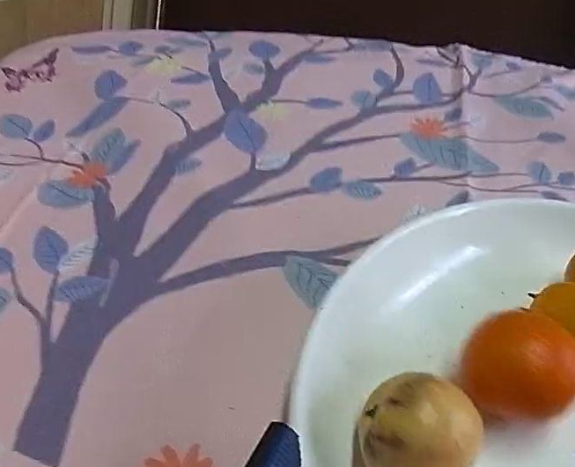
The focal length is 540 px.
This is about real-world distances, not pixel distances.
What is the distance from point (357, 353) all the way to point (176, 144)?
202 mm

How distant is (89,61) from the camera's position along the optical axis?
445 mm

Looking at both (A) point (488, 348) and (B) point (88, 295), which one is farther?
(B) point (88, 295)

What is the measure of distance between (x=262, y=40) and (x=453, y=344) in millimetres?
357

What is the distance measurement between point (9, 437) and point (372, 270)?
163 millimetres

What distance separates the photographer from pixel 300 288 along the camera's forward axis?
0.246 meters

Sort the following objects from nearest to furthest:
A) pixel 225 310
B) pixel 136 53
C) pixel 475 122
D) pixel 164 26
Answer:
pixel 225 310
pixel 475 122
pixel 136 53
pixel 164 26

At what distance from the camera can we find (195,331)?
228mm

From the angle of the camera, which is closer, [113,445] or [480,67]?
[113,445]

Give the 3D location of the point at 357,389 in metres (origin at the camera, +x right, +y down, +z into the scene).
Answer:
(0.023, 0.055, 0.184)

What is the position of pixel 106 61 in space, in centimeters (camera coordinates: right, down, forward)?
(-16.5, -14.9, 44.1)

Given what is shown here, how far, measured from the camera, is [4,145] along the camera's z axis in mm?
349

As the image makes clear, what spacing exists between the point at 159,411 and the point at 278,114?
23.3 cm

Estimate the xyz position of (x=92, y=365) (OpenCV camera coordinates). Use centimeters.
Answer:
(-8.5, 5.2, 21.5)

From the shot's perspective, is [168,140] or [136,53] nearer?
[168,140]

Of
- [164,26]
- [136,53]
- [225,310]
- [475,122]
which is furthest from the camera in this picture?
[164,26]

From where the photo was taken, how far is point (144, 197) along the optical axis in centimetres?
29.8

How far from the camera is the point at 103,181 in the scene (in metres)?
0.313

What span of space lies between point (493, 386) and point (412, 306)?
0.186ft

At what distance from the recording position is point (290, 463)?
112mm

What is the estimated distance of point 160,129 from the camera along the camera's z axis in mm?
352

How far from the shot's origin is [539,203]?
0.248m

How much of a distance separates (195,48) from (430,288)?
13.28 inches
